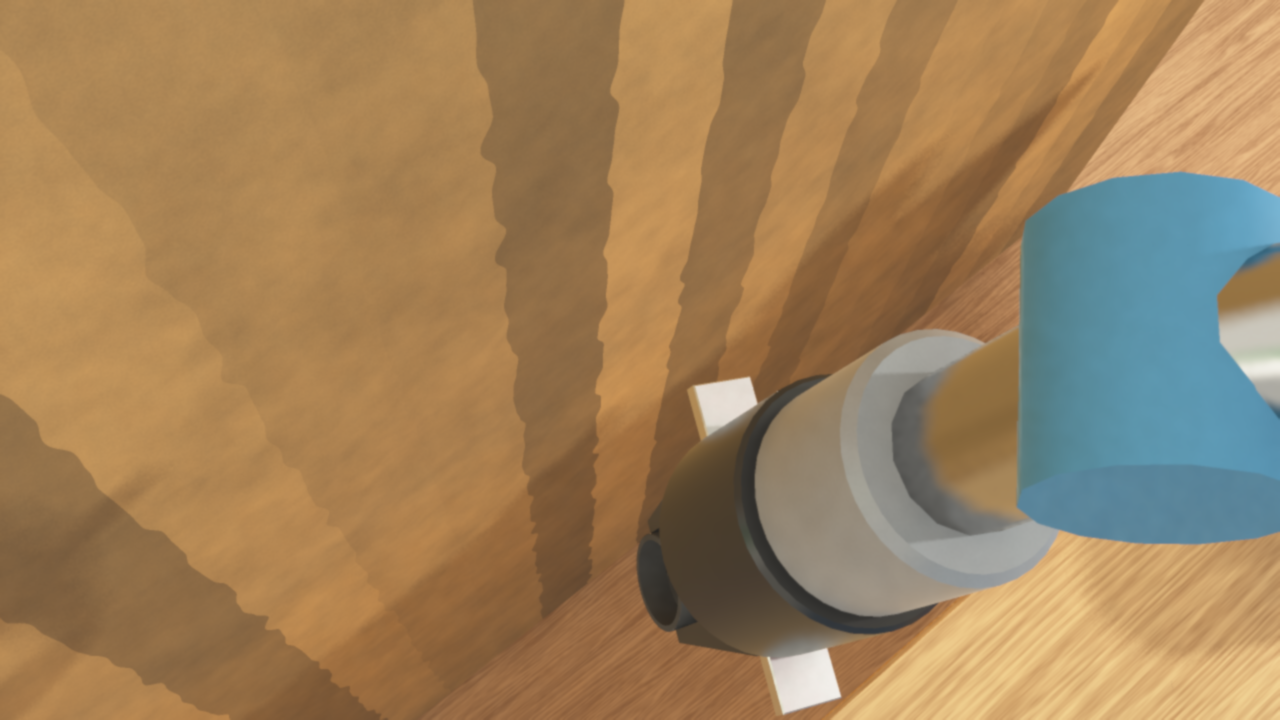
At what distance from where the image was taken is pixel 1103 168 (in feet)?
5.07

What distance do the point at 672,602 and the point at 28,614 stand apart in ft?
0.81

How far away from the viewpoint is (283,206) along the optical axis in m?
0.41

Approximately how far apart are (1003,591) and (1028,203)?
0.76 metres

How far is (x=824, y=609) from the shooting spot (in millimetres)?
373

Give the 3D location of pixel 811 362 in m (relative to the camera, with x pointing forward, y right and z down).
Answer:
(1.227, 0.158, 0.002)

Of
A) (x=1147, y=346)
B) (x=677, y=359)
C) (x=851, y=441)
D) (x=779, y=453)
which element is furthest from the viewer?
(x=677, y=359)

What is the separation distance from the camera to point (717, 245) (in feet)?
2.45

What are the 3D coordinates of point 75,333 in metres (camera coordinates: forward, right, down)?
(0.388, -0.164, -0.008)

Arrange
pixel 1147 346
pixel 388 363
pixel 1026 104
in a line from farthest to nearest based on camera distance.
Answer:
pixel 1026 104
pixel 388 363
pixel 1147 346

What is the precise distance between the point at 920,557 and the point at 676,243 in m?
0.39

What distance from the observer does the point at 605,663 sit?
1315mm

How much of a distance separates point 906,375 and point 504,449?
46.2 cm

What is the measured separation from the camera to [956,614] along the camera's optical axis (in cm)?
67.4

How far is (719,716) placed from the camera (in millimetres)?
1301

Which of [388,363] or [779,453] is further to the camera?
[388,363]

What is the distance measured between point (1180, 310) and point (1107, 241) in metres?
0.02

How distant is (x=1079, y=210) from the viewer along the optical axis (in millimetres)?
273

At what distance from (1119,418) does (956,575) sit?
0.09 meters

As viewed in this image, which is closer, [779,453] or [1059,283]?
[1059,283]

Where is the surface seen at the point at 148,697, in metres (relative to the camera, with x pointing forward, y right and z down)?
(0.690, -0.254, 0.174)

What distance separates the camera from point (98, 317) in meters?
0.39

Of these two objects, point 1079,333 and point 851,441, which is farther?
point 851,441
